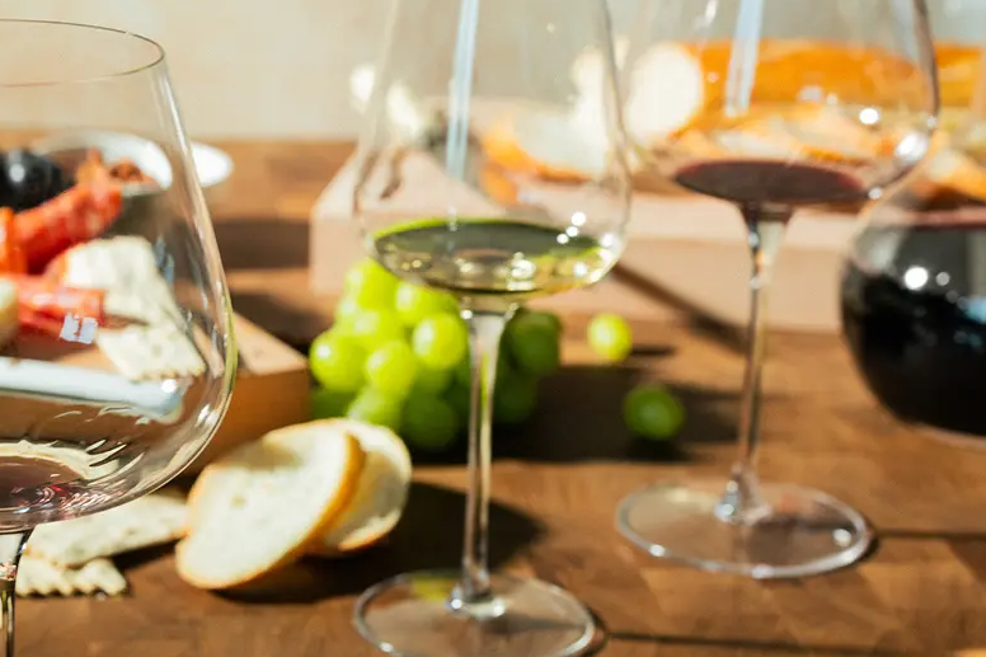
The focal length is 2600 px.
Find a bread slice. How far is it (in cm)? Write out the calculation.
Location: (267, 503)
Opposite edges: (179, 573), (353, 436)
Apparent span = sqrt((353 - 179)**2 + (573 - 436)**2) = 221 px
Actual span ~ 7.3 cm
Depth = focal length * actual span / apparent span = 2600 * 7.3 / 221 = 85.9 cm
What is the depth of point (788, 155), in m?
0.879
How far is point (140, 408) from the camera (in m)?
0.650
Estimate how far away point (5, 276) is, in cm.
61.4
